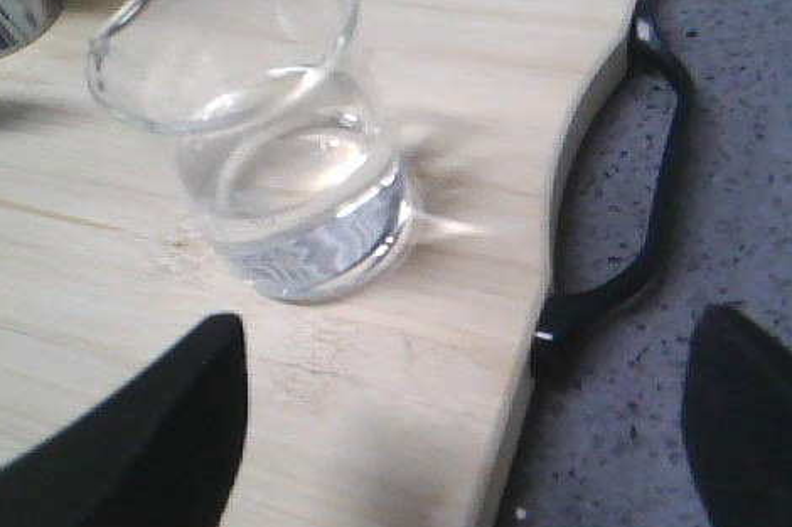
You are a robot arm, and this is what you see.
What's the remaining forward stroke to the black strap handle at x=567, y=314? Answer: 1.8 in
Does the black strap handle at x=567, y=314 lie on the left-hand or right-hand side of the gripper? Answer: Right
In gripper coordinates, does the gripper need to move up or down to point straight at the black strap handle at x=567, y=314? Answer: Down
